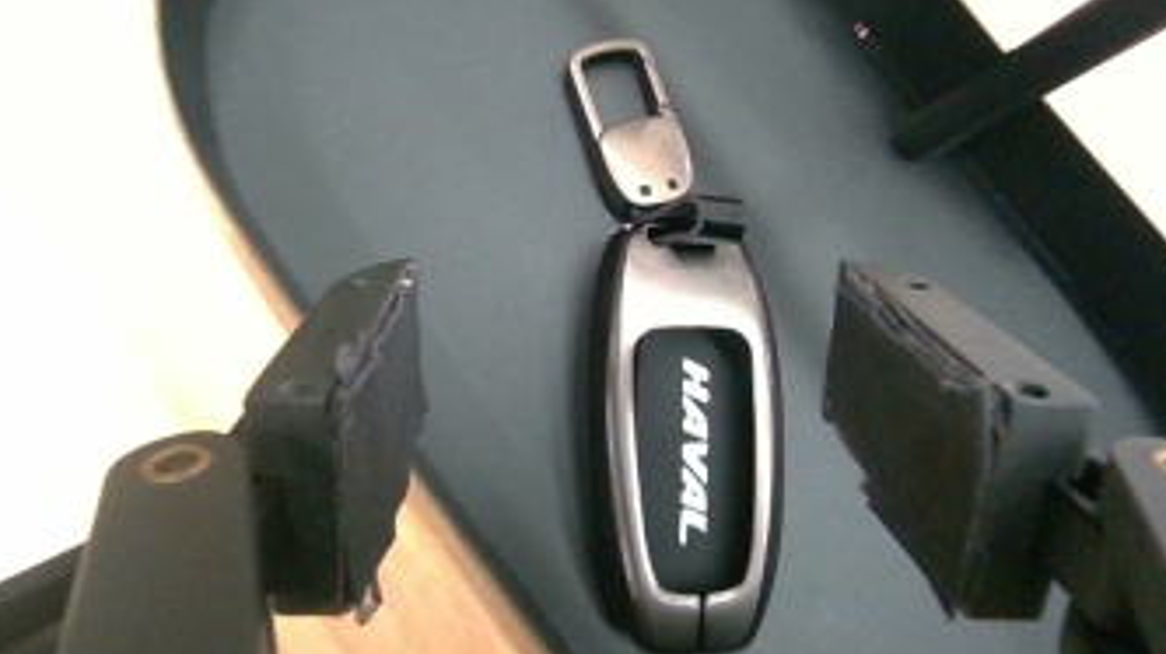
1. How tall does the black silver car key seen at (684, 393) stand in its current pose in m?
0.016
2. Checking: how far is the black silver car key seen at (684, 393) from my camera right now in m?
0.158
